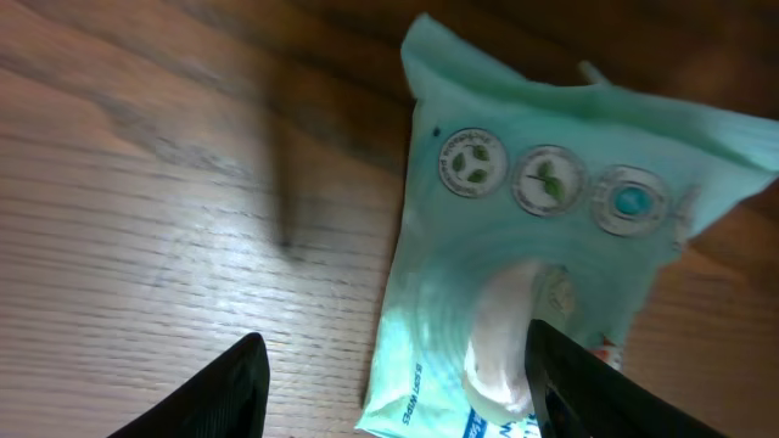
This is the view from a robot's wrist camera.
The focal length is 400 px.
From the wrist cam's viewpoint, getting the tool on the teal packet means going up.
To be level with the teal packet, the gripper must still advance 2.8 centimeters.
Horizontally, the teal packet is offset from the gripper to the right.
